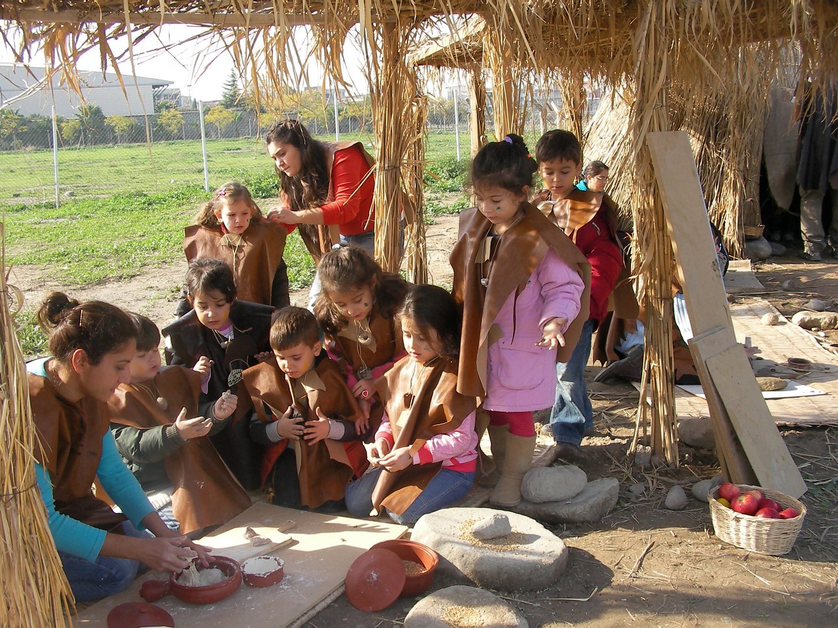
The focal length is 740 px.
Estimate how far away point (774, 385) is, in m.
4.730
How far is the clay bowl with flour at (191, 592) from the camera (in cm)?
262.1
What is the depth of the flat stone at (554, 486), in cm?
328.1
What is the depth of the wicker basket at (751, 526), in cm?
294.1
